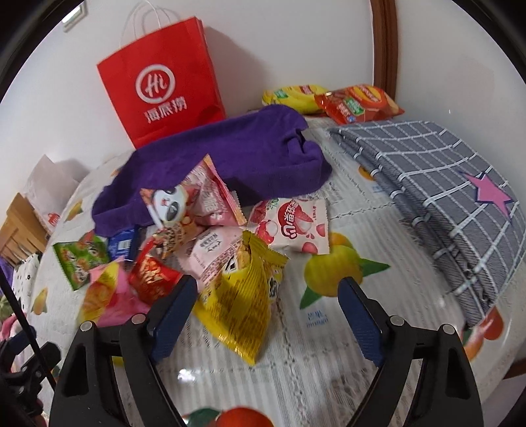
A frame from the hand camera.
nearest pick (the lychee packet seen at [296, 227], the panda packet seen at [173, 207]) ... panda packet
camera depth of the red packet seen at [153, 275] (millimeters) ... 158
the lychee packet seen at [296, 227] measured length (millimeters) ... 76
depth reading for the yellow packet seen at [243, 295] (millimeters) ... 116
